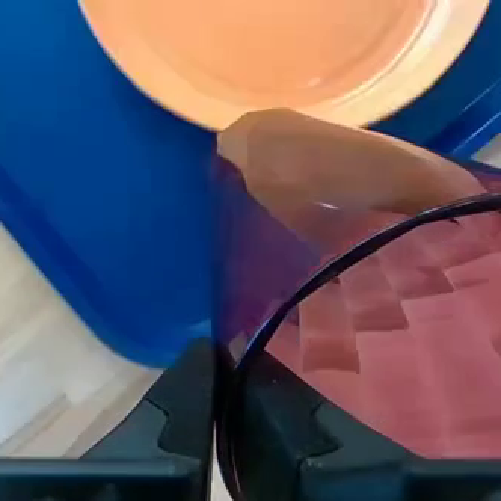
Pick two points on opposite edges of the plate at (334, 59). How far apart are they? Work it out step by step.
Real size ≈ 19.3 cm
Edges: (116, 64), (450, 64)
Size in pixels = 450 - 116 = 334 px
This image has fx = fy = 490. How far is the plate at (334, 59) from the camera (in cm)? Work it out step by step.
Depth = focal length · real size / size in pixels = 490 · 19.3 / 334 = 28.3 cm
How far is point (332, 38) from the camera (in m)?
0.308
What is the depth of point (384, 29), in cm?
30.7
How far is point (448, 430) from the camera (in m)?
0.120
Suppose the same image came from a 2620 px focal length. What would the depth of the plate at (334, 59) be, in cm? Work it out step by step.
Depth = focal length · real size / size in pixels = 2620 · 19.3 / 334 = 151.4 cm
